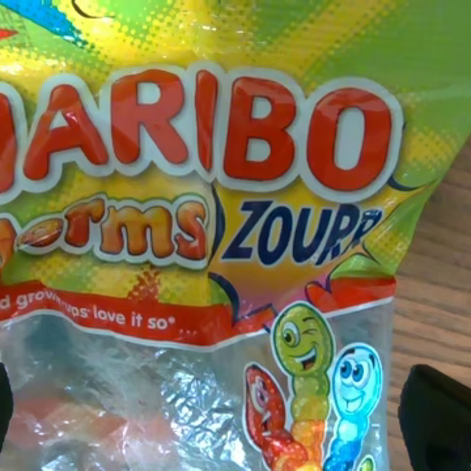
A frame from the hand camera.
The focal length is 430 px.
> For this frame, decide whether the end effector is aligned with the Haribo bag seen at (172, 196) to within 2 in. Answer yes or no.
yes
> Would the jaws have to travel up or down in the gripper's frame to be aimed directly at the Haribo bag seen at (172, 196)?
Shift up.
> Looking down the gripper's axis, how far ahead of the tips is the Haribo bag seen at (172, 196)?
Around 2.3 cm forward.
